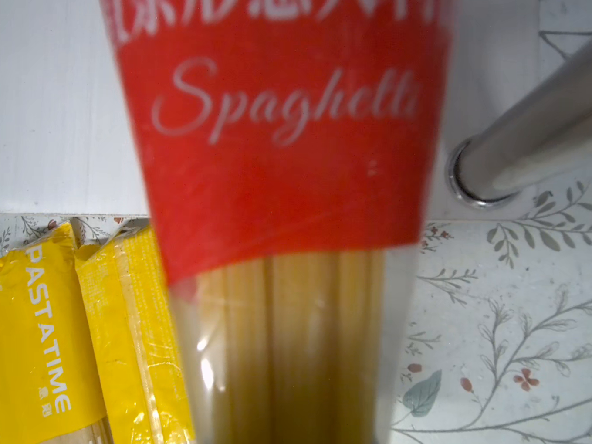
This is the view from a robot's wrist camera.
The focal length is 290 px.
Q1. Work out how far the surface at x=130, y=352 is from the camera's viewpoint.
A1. Depth: 21.6cm.

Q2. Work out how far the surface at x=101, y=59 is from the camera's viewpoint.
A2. Depth: 18.6cm.

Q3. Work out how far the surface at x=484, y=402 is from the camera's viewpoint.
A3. Depth: 18.2cm.

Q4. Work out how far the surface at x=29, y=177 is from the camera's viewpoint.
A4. Depth: 19.7cm.

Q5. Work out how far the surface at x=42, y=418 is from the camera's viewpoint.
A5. Depth: 23.1cm.

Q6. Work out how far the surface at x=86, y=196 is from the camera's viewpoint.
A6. Depth: 18.4cm.

